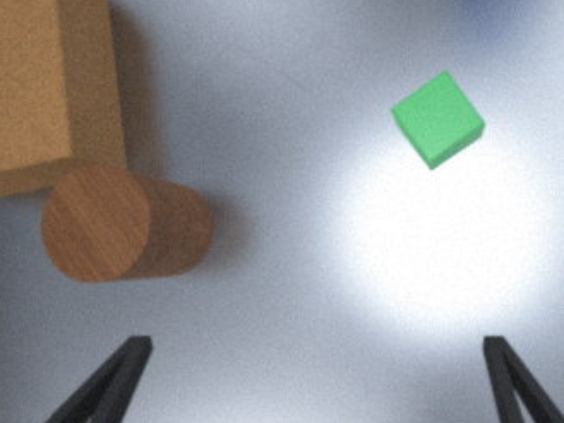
Determine whether the block at 438,120 is positioned at a distance of less than 4.2 inches from the camera. Write 1 for yes and 0 for no.
0
Determine whether the spot at 489,417 is positioned at a distance of less than 15 inches from the camera. Write 1 for yes and 0 for no.
1
Determine whether the cylinder at 124,226 is positioned at a distance of less than 10 inches from the camera. Write 1 for yes and 0 for no.
1
Determine whether the box at 11,79 is positioned at a distance of less than 4.2 inches from the camera. Write 1 for yes and 0 for no.
0
Determine whether the spot at 354,209 is positioned at a distance of less than 5 inches from the camera. Write 1 for yes and 0 for no.
0
Determine whether the spot at 45,377 is positioned at a distance of less than 30 inches from the camera. Write 1 for yes and 0 for no.
1
Range to the spot at 12,16? Answer in inches. Reply in plain English.
Somewhere near 10.3 inches.
